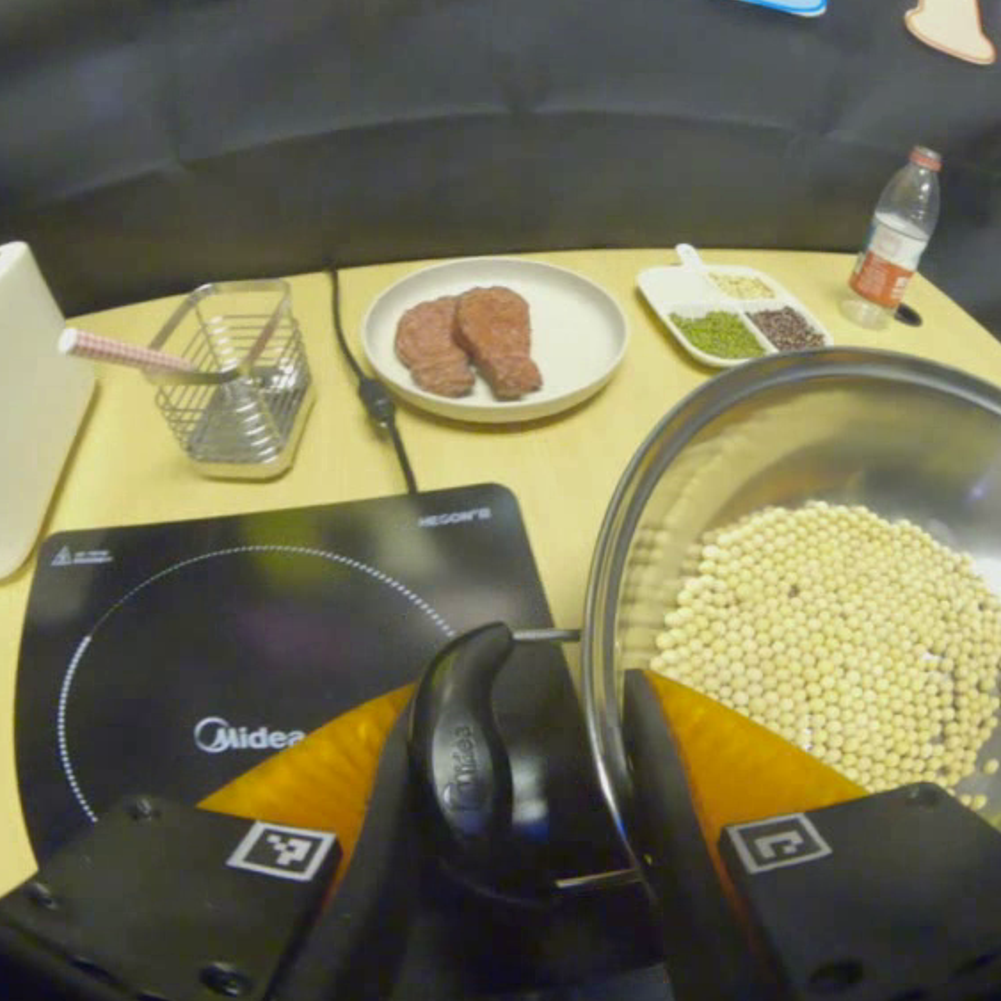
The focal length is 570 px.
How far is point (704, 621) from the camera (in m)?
0.18
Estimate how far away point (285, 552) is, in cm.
25.9
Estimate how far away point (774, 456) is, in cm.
21.2
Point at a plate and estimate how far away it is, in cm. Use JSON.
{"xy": [580, 333], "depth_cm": 47.0}
